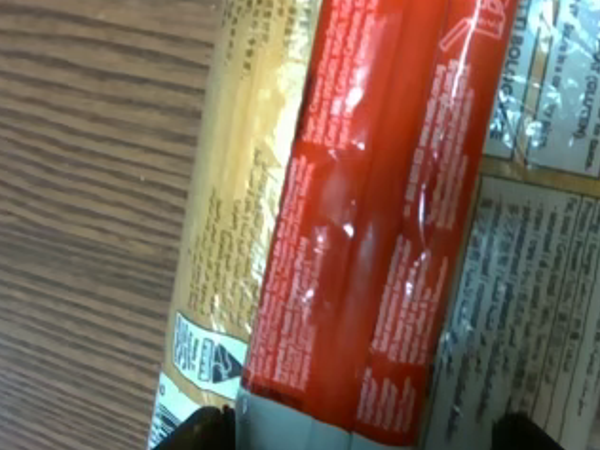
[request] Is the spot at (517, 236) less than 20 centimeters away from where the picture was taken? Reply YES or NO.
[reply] YES
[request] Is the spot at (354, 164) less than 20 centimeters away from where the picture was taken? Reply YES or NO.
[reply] YES
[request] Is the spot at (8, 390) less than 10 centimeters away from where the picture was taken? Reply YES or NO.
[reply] NO
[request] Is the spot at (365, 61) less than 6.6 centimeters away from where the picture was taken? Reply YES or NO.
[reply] NO
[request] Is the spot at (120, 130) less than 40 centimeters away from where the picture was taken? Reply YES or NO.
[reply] YES
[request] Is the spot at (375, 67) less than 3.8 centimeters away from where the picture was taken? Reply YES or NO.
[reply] NO
